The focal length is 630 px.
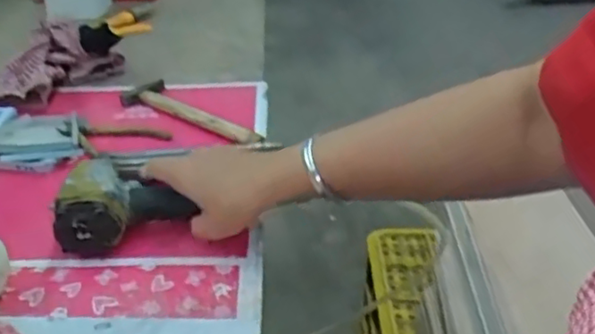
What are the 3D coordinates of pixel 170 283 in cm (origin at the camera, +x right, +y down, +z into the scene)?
(-11.3, 10.2, 55.4)

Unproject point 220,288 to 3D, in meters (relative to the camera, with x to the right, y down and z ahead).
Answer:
(-0.068, 0.105, 0.550)

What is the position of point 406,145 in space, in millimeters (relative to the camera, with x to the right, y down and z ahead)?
(77, -17, 475)

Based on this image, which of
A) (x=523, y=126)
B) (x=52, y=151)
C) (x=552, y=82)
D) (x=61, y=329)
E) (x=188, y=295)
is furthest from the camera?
(x=52, y=151)

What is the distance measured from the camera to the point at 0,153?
2.443 feet

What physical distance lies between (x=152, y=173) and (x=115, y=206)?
0.048 meters

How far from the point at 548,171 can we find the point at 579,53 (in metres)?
0.090

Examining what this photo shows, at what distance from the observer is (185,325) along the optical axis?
0.497m

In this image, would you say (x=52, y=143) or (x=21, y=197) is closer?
(x=21, y=197)

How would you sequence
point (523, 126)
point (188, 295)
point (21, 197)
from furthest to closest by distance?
point (21, 197), point (188, 295), point (523, 126)

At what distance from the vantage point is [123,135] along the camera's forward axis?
78.2 cm

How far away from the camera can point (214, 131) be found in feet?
2.579

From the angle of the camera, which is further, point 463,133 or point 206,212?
point 206,212

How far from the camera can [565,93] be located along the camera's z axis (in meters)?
0.366

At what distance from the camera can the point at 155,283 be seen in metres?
0.555

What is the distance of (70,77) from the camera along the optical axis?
36.58 inches

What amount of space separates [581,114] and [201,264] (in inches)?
13.63

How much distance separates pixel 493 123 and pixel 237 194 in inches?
8.04

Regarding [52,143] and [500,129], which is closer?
[500,129]

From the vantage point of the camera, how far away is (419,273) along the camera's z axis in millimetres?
1155

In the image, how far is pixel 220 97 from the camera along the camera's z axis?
0.946 m

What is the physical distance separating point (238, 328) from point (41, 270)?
20.8cm

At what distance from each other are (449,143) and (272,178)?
0.144 metres
